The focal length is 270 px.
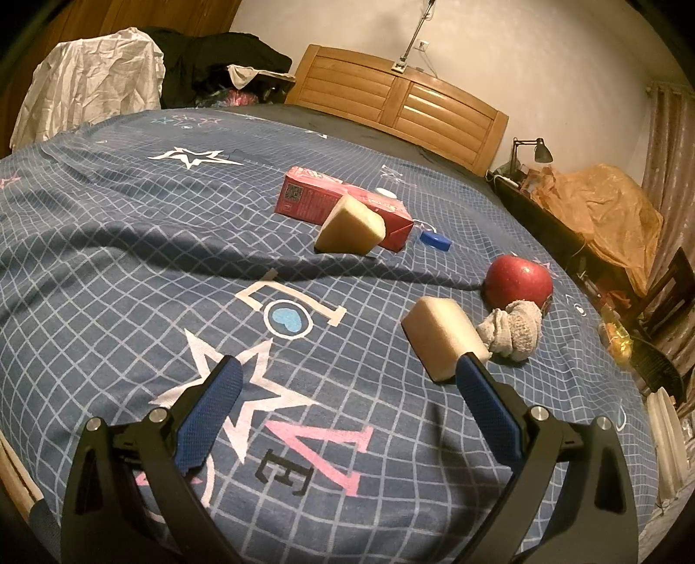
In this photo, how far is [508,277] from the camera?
0.217 metres

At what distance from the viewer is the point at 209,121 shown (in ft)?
1.833

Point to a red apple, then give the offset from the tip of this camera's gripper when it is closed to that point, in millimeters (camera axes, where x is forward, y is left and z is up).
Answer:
[519, 282], offset (75, -153, 39)

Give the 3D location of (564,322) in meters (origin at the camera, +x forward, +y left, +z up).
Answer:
(0.262, -0.279, -0.046)

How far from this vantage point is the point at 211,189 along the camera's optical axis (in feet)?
0.724

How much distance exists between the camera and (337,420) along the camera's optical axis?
10.3cm

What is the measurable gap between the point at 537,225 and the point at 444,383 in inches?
53.66

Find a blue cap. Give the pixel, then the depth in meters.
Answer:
(436, 241), 0.301 meters

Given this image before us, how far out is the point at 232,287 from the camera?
0.145 metres

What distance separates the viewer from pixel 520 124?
129.1 centimetres

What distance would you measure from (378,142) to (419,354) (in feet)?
3.773

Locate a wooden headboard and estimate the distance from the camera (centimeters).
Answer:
(399, 100), 140.0 centimeters

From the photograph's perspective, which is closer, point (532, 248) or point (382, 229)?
point (382, 229)

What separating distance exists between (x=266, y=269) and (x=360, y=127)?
145.0 centimetres

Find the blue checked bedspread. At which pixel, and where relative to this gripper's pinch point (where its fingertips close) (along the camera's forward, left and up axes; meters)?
(130, 269), offset (-0.015, 0.128, 0.045)

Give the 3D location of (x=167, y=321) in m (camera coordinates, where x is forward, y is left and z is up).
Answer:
(0.105, 0.088, -0.017)

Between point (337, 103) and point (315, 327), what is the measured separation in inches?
72.31

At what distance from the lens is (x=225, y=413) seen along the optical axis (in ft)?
0.278

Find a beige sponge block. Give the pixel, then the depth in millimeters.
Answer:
[443, 342], 145 millimeters

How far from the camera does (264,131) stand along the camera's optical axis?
0.581 m

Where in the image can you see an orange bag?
[603, 208]

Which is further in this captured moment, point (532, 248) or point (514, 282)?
point (532, 248)

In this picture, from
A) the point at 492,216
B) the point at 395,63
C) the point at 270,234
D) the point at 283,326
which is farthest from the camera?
the point at 395,63
